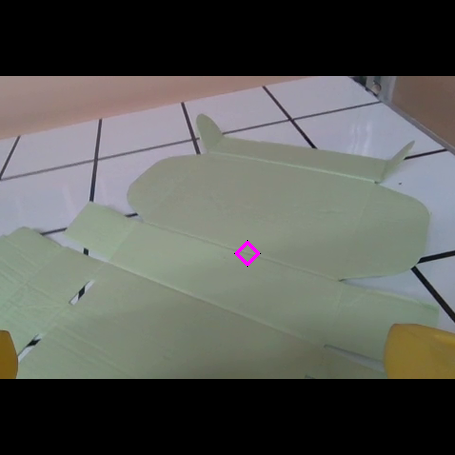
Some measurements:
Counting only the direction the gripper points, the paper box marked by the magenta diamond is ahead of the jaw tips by 14.0 centimeters.
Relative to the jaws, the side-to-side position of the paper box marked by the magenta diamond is 3.5 centimeters to the right.
